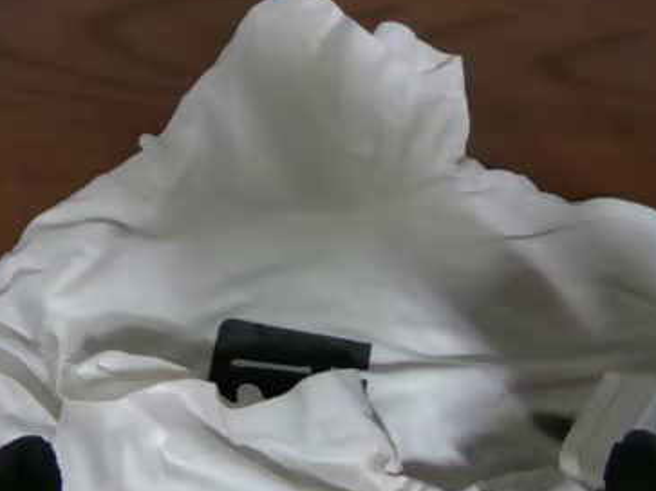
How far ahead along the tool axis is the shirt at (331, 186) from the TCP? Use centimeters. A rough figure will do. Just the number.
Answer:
27
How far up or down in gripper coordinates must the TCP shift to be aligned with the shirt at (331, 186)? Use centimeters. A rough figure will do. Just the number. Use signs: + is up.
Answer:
-5
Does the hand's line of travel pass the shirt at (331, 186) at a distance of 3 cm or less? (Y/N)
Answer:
N.
